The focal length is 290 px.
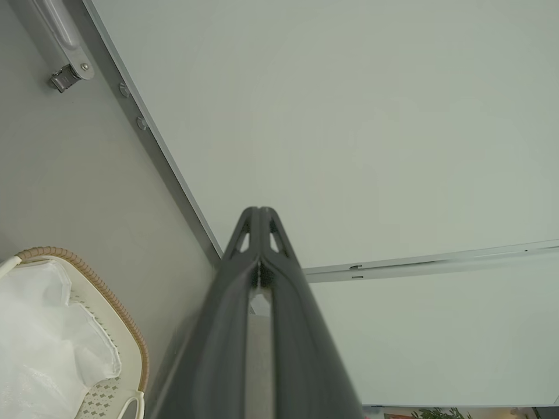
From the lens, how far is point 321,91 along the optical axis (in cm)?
59.2

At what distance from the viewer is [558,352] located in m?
1.028

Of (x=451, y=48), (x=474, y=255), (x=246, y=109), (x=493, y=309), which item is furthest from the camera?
(x=493, y=309)

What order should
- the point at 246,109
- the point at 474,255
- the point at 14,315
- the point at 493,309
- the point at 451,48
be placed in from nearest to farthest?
the point at 14,315
the point at 451,48
the point at 246,109
the point at 474,255
the point at 493,309

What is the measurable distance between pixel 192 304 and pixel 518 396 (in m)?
1.410

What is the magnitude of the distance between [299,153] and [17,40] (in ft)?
1.941

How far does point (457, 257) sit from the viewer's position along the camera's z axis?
32.68 inches

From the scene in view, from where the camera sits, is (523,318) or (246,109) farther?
(523,318)

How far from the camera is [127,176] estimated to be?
0.659 m

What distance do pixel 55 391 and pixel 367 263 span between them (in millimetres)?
781

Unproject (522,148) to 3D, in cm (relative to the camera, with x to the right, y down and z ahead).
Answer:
(50.3, -12.8, 61.7)

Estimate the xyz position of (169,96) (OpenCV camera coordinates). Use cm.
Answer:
(-25.1, -26.0, 62.0)

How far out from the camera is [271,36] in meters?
0.537

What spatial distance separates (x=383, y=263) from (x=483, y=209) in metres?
0.289

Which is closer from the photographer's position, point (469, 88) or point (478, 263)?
point (469, 88)

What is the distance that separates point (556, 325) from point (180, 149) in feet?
4.143

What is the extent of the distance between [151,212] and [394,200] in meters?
0.623

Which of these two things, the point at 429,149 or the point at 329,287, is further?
the point at 329,287

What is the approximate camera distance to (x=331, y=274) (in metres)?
0.932

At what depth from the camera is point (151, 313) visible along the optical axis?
0.669m

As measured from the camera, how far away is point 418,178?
69.3 centimetres

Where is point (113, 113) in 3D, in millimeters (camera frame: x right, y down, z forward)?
(-400, -234, 643)

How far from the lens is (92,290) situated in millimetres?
381
